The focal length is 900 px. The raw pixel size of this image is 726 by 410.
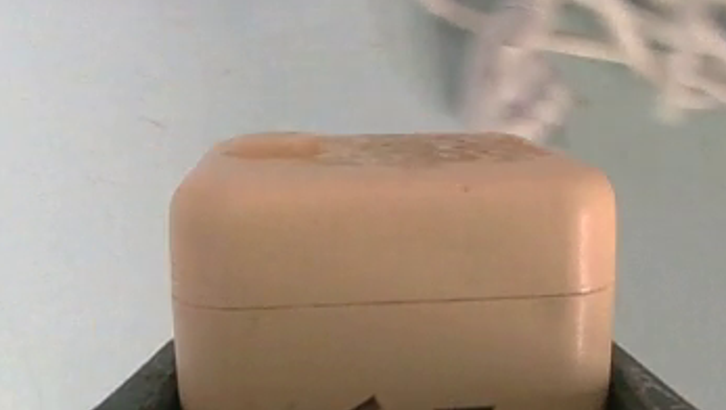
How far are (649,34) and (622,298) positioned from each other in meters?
0.092

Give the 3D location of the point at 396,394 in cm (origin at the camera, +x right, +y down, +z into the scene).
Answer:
(0.4, 2.3, 10.8)

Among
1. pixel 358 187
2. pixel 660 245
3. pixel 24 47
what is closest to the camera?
pixel 358 187

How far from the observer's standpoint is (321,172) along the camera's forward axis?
0.355ft

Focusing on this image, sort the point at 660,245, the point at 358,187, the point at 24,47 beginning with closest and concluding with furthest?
the point at 358,187, the point at 24,47, the point at 660,245

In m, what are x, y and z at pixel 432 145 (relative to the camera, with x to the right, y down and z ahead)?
(0.010, -0.009, 0.131)

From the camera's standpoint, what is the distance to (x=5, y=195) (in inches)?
10.12

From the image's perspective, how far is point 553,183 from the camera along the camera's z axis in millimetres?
107

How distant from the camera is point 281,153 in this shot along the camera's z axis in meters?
0.117

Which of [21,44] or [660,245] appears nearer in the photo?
[21,44]

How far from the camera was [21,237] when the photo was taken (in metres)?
0.257

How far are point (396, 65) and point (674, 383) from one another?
0.491 ft

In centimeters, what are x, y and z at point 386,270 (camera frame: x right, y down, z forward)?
(0.3, 0.8, 10.6)

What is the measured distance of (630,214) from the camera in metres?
0.313

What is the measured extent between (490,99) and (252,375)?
0.183 metres

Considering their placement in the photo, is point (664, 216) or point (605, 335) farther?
point (664, 216)

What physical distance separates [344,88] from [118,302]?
0.311 ft

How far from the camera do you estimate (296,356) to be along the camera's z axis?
0.107 m

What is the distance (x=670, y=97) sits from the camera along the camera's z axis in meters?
0.281

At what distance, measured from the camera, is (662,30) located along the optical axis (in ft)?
0.892

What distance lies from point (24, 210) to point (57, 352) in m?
0.041

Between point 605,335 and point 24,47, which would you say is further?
point 24,47
